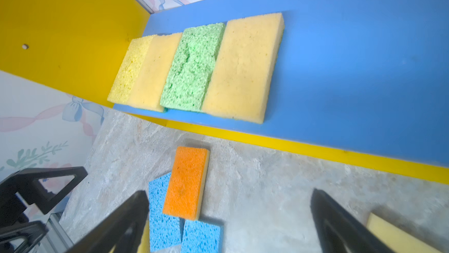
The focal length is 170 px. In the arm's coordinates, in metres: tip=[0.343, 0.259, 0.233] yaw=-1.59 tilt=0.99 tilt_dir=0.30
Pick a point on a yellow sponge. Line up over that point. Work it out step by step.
Yellow sponge: at (236, 98)
Spot straight below the gripper: (288, 193)
Gap right in the picture ≈ -0.015 m
Gap up in the picture ≈ 0.084 m
Picture right, in the arm's axes = (cos(yaw), sin(yaw)) = (cos(-1.59), sin(-1.59)) = (-0.019, -1.000)
Picture up, in the arm's axes = (-sin(yaw), cos(yaw)) = (1.000, -0.019)
Move = gap right × picture right + gap up × picture up = -0.015 × (-0.019, -1.000) + 0.084 × (1.000, -0.019) = (0.084, 0.013) m
Target = tip + move = (0.343, 0.259) + (0.084, 0.013) = (0.427, 0.272) m
Length of the move = √(0.084² + 0.013²) = 0.085 m
Lined up already (within 0.02 m)? 0.085 ≥ 0.02, so no
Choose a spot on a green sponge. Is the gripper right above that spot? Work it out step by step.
Green sponge: at (195, 57)
Spot straight below the gripper: (288, 193)
Gap right in the picture ≈ -0.072 m
Gap up in the picture ≈ 0.155 m
Picture right, in the arm's axes = (cos(yaw), sin(yaw)) = (cos(-1.59), sin(-1.59)) = (-0.019, -1.000)
Picture up, in the arm's axes = (-sin(yaw), cos(yaw)) = (1.000, -0.019)
Move = gap right × picture right + gap up × picture up = -0.072 × (-0.019, -1.000) + 0.155 × (1.000, -0.019) = (0.156, 0.069) m
Target = tip + move = (0.343, 0.259) + (0.156, 0.069) = (0.499, 0.328) m
Length of the move = √(0.156² + 0.069²) = 0.171 m
Lined up (within 0.02 m)? 0.171 ≥ 0.02, so no
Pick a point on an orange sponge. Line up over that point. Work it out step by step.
Orange sponge: at (186, 184)
Spot straight below the gripper: (288, 193)
Gap right in the picture ≈ -0.178 m
Gap up in the picture ≈ 0.016 m
Picture right, in the arm's axes = (cos(yaw), sin(yaw)) = (cos(-1.59), sin(-1.59)) = (-0.019, -1.000)
Picture up, in the arm's axes = (-sin(yaw), cos(yaw)) = (1.000, -0.019)
Move = gap right × picture right + gap up × picture up = -0.178 × (-0.019, -1.000) + 0.016 × (1.000, -0.019) = (0.019, 0.178) m
Target = tip + move = (0.343, 0.259) + (0.019, 0.178) = (0.362, 0.437) m
Length of the move = √(0.019² + 0.178²) = 0.179 m
Lined up already (within 0.02 m)? 0.179 ≥ 0.02, so no
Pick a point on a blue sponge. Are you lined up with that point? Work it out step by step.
Blue sponge: at (202, 236)
Spot straight below the gripper: (288, 193)
Gap right in the picture ≈ -0.150 m
Gap up in the picture ≈ -0.061 m
Picture right, in the arm's axes = (cos(yaw), sin(yaw)) = (cos(-1.59), sin(-1.59)) = (-0.019, -1.000)
Picture up, in the arm's axes = (-sin(yaw), cos(yaw)) = (1.000, -0.019)
Move = gap right × picture right + gap up × picture up = -0.150 × (-0.019, -1.000) + (-0.061) × (1.000, -0.019) = (-0.058, 0.151) m
Target = tip + move = (0.343, 0.259) + (-0.058, 0.151) = (0.285, 0.410) m
Length of the move = √((-0.058)² + 0.151²) = 0.162 m
Lined up (within 0.02 m)? 0.162 ≥ 0.02, so no
